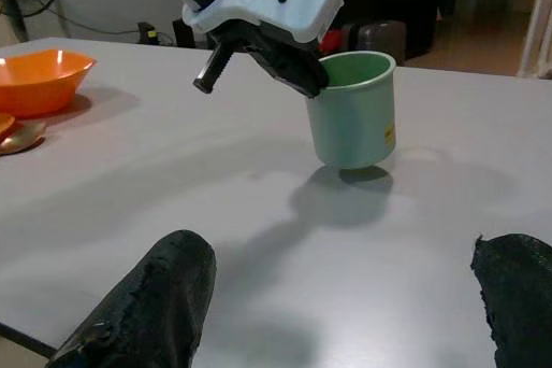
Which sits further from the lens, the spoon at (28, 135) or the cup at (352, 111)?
spoon
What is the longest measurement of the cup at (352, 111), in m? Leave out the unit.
0.107
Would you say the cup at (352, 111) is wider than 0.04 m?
yes
